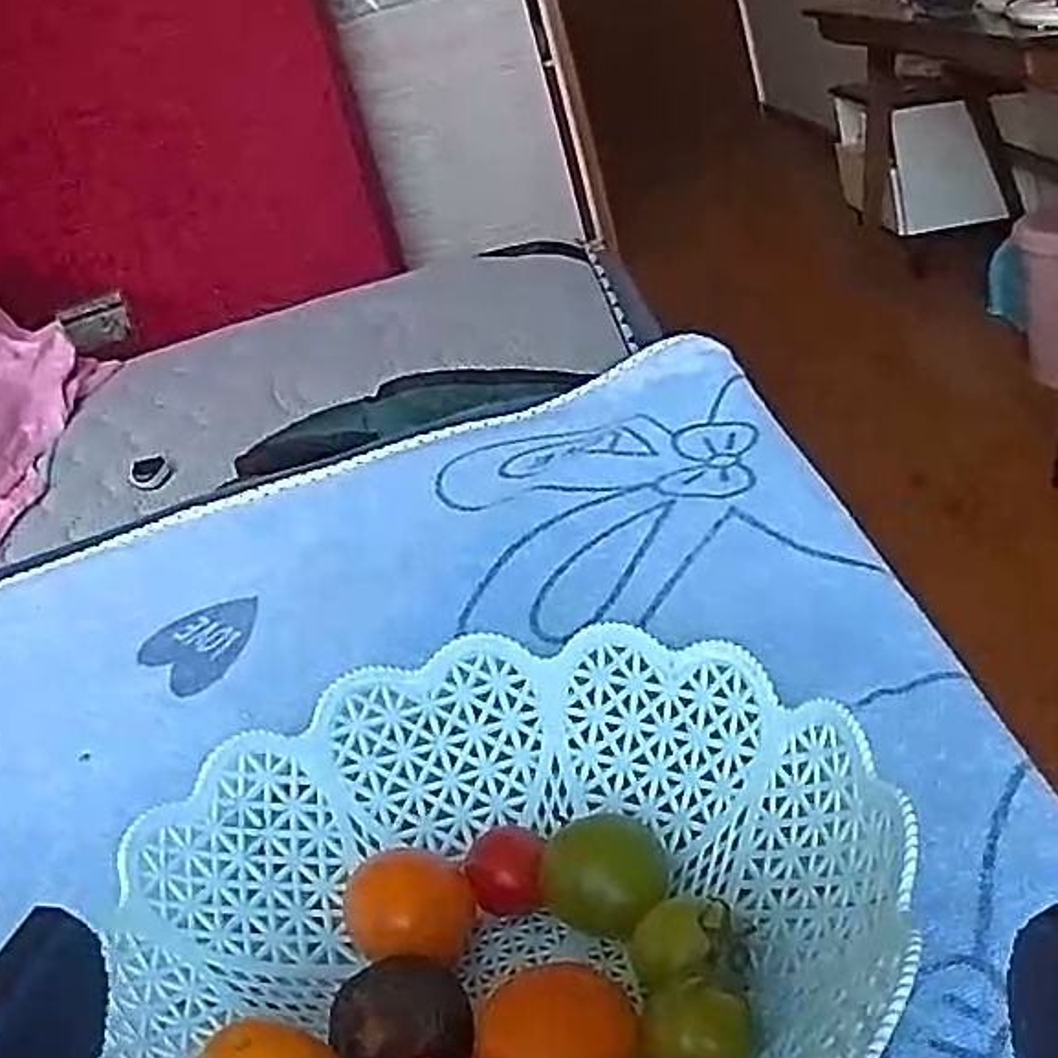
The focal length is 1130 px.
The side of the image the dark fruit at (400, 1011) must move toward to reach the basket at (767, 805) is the right.
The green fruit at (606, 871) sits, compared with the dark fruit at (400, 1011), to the right in the photo.
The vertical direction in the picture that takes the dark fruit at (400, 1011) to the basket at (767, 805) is up.
